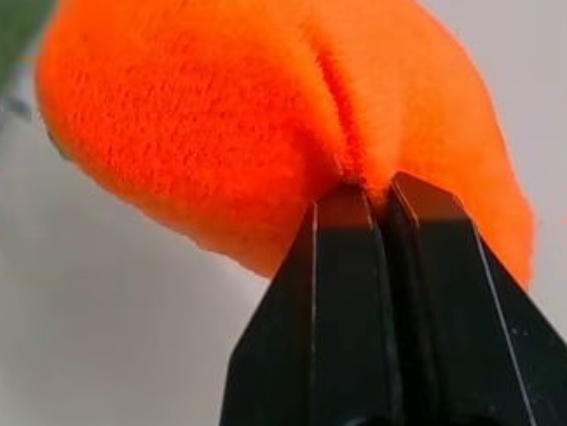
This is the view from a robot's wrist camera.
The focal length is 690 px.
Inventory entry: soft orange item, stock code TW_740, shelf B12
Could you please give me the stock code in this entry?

TW_740

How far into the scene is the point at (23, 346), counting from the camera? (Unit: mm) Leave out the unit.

179

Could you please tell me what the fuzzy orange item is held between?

Between two black gripper jaws

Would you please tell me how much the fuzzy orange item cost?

I'm sorry, but I can't tell its price from a photo.

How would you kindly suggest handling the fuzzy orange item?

Please hold it firmly enough not to drop it, but gently enough not to tear its soft surface.

